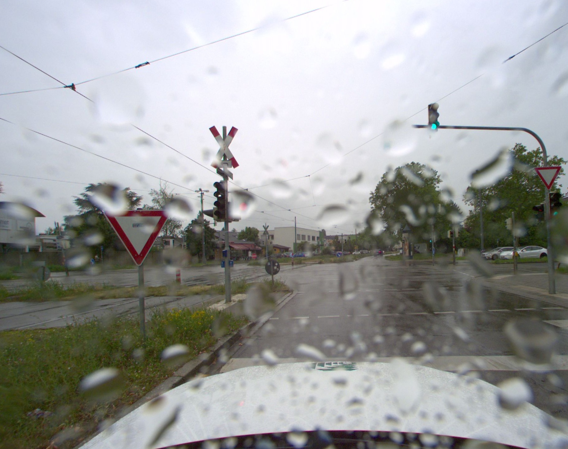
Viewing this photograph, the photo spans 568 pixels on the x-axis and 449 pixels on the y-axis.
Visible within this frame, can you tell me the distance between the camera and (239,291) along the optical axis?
1114cm

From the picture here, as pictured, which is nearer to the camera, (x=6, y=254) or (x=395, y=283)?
(x=395, y=283)

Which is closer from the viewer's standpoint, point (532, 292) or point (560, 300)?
point (560, 300)

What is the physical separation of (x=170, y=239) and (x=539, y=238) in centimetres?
6245

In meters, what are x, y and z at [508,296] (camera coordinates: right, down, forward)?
(6.88, 2.16, 8.16)

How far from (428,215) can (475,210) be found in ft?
35.8

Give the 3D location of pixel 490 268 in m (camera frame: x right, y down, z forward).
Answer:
(13.51, 2.77, 17.72)

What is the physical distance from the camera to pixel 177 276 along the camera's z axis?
47.9 feet

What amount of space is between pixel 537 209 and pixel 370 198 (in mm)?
25414

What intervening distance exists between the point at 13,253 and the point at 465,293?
5565 centimetres

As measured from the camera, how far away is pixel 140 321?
623cm

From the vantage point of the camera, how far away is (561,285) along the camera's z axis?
9141mm

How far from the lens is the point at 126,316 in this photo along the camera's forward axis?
6948 millimetres

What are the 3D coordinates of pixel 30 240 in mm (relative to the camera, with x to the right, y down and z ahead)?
(-38885, 2744, 53386)

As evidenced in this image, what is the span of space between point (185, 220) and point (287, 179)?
154ft

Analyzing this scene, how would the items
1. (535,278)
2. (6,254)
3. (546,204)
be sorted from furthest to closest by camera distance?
(6,254) → (546,204) → (535,278)

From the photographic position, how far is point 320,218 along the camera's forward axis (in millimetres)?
36116

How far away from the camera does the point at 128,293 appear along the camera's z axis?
1237 cm

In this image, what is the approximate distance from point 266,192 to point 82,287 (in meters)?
9.40

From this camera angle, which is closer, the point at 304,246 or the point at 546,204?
the point at 546,204

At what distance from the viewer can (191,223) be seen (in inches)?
2127

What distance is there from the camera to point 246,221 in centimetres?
959

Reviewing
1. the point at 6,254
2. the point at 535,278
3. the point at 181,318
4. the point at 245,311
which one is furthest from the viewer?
the point at 6,254
